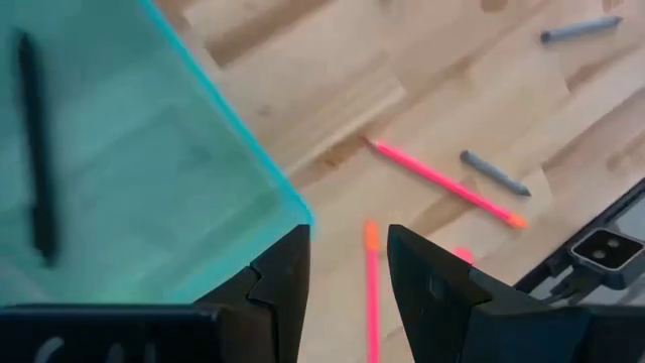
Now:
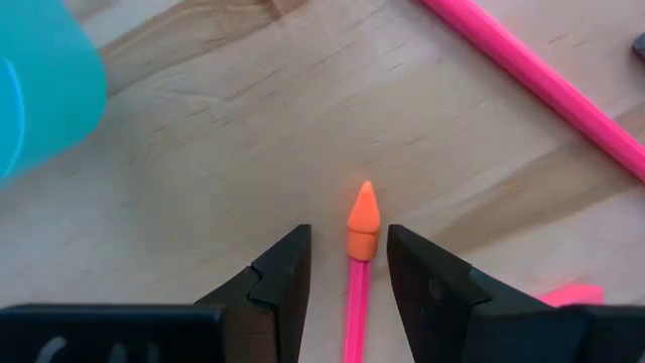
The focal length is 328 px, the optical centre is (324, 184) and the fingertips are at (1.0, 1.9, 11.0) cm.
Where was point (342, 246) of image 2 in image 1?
[362, 246]
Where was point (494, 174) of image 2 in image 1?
[420, 210]
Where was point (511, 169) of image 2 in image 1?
[426, 207]
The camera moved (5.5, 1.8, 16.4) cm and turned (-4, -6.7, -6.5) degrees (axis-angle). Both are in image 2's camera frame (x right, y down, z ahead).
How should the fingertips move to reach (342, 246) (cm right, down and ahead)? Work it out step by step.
Match in image 1: (362, 246)
Lens distortion: small
With the camera's turn undone = (362, 246) rotated by (4, 6.7, 6.5) degrees = (395, 230)
Disparity in x = 395 − 342 = 53 px
Pixels from centre = 395 − 324 = 71 px
Depth = (focal length × move right − pixels from centre × move ahead) ÷ disparity = (328 × 5.5 − 71 × 16.4) ÷ 53 = (1804 − 1164.4) ÷ 53 = 639.6 ÷ 53 = 12.1 cm
Right of the camera = (x − centre x) × depth ÷ focal length = (342 − 324) × 12.1 ÷ 328 = 0.7 cm
Down from the camera = (y − centre y) × depth ÷ focal length = (246 − 184) × 12.1 ÷ 328 = 2.3 cm
From the fingertips = (right, down, depth) − fingertips = (0.7, 2.3, 12.1) − (1.0, 1.9, 11.0) = (-0.3, 0.4, 1.1) cm
Would closing now pinch that exact spot? maybe
